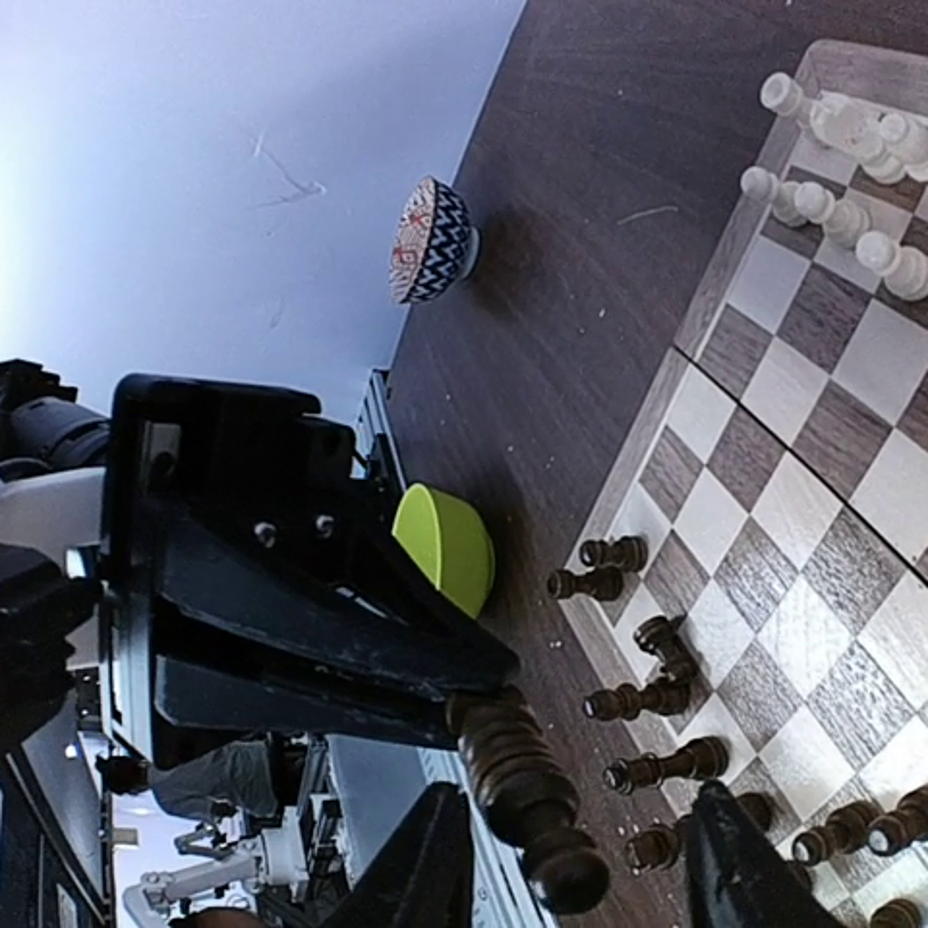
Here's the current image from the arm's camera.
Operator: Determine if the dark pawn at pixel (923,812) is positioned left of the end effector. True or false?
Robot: false
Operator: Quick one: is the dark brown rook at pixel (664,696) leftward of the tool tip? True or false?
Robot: false
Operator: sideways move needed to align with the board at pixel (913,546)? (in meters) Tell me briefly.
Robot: 0.097 metres right, more or less.
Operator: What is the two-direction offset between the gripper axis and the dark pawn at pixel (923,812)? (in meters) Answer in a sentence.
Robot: Move 0.094 metres right and 0.056 metres down.
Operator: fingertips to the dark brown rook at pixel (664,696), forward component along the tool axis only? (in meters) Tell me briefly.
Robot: 0.119 metres more.
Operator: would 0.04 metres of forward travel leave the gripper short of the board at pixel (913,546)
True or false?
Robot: true
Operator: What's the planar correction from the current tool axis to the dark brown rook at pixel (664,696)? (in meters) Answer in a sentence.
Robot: It's 0.036 metres right and 0.091 metres down.
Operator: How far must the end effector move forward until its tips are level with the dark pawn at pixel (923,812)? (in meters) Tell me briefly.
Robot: 0.029 metres or so.
